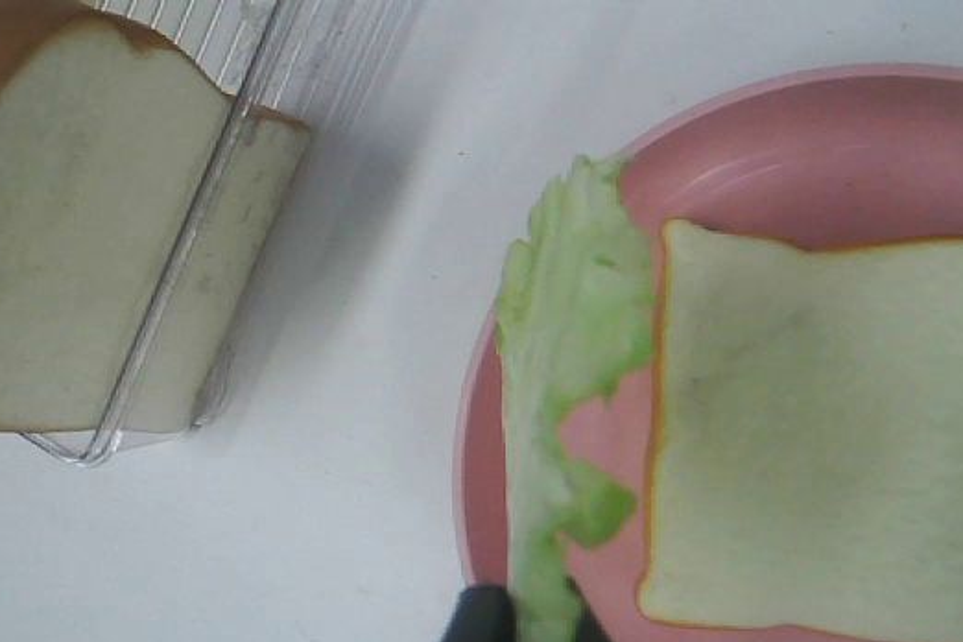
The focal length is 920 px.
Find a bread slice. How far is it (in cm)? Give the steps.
Location: (873, 475)
Endpoints: (864, 637), (891, 247)
Span in the image = √((891 − 864)² + (637 − 247)²) = 391 px
True span ≈ 9.7 cm
Distance = focal length × true span / span in the image = 920 × 9.7 / 391 = 22.8 cm
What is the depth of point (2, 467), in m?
0.327
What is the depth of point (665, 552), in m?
0.241
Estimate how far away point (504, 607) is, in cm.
10.8
